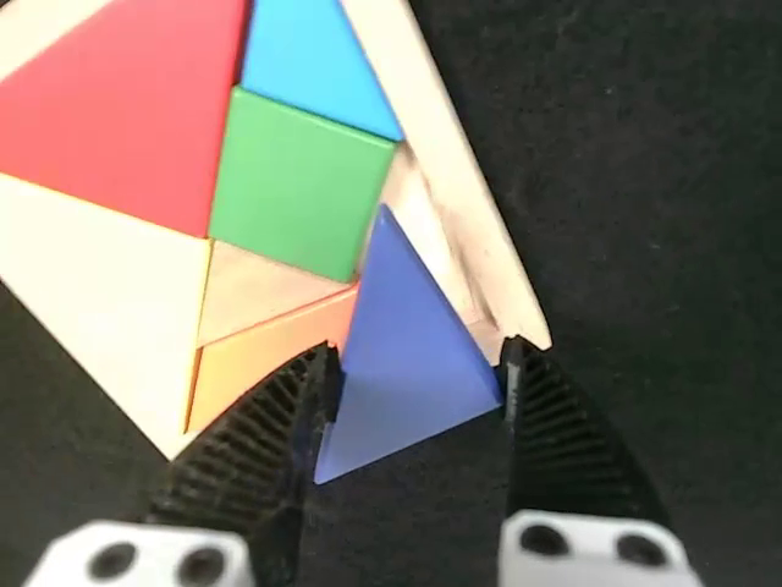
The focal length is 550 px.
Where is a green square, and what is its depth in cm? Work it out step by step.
Position in the image: (299, 184)
Edge pixels: (268, 256), (316, 115)
Size in pixels = √((316 − 268)² + (256 − 115)²) = 149 px
Actual size ≈ 3.5 cm
Depth = focal length × actual size / size in pixels = 550 × 3.5 / 149 = 12.9 cm
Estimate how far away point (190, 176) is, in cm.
12.5
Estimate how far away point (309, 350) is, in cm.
12.4
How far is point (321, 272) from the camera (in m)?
0.130
